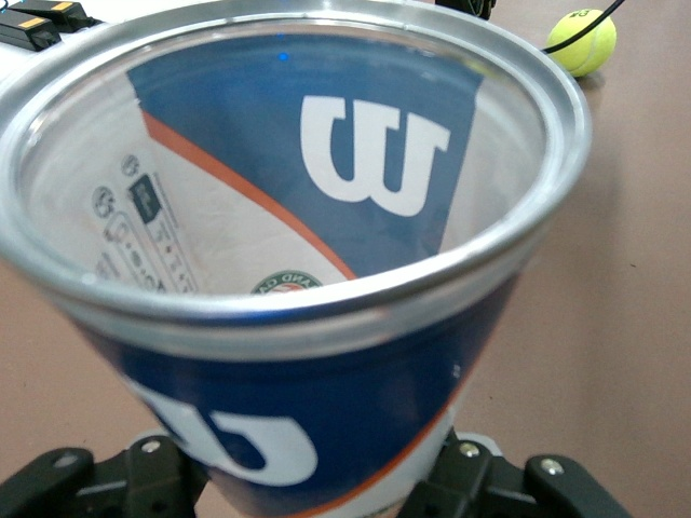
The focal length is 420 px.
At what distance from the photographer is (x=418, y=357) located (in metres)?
0.07

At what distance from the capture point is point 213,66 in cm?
13.0

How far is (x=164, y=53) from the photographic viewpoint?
123 millimetres

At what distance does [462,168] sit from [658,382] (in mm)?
208

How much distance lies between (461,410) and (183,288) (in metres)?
0.17

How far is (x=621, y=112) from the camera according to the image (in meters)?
0.43

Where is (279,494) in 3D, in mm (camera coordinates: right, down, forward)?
(-16, 53, 95)

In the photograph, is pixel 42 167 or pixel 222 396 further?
pixel 42 167

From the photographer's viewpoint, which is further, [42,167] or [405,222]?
[405,222]

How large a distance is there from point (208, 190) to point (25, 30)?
27.56 inches

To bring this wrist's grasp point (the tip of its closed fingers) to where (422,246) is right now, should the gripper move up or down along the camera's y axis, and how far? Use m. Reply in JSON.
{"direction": "up", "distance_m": 0.068}

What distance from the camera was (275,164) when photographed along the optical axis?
151mm

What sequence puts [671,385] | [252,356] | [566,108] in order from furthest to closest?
[671,385], [566,108], [252,356]

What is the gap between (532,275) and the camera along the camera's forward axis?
0.968 feet

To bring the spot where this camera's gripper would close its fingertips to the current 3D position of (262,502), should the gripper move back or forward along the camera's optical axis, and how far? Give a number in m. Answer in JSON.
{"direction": "back", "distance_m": 0.063}

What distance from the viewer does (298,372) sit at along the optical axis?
6.6 cm

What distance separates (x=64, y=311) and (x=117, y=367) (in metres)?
0.01

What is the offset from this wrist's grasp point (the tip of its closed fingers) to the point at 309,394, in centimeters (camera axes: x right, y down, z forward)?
(0.4, -4.0, -9.5)

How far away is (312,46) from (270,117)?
0.086ft

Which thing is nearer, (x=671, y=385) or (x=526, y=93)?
(x=526, y=93)

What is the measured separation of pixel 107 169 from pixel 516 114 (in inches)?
4.40

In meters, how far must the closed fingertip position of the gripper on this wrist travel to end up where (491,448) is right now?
0.07

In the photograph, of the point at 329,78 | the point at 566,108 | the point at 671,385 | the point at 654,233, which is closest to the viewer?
the point at 566,108

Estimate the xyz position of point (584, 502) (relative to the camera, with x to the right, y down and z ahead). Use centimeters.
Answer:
(5.2, 5.2, 9.1)

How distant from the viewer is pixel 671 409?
0.754ft

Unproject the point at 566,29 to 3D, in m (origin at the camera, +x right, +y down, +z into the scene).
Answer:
(0.238, -0.256, 0.454)

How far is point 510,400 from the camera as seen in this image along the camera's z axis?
0.778ft
